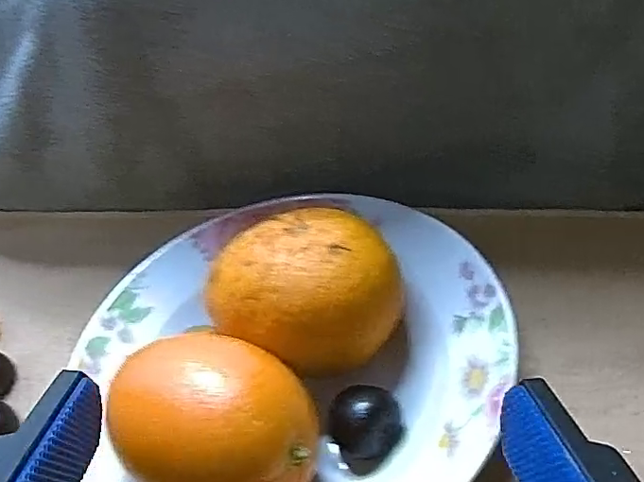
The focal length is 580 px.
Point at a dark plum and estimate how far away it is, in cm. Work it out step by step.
Pixel: (366, 421)
Endpoints: (333, 444), (400, 408)
Apparent span = sqrt((400 - 333)**2 + (444 - 408)**2) = 76 px
True span ~ 2.6 cm
Distance = focal length * true span / apparent span = 580 * 2.6 / 76 = 19.8 cm
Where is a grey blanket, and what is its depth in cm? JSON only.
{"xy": [387, 7], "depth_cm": 20.7}
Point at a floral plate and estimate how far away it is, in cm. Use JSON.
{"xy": [471, 386], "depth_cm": 18.9}
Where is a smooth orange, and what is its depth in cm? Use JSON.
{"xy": [213, 429], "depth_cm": 15.7}
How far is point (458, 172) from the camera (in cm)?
25.0
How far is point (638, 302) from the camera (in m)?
0.206
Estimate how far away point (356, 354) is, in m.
0.205
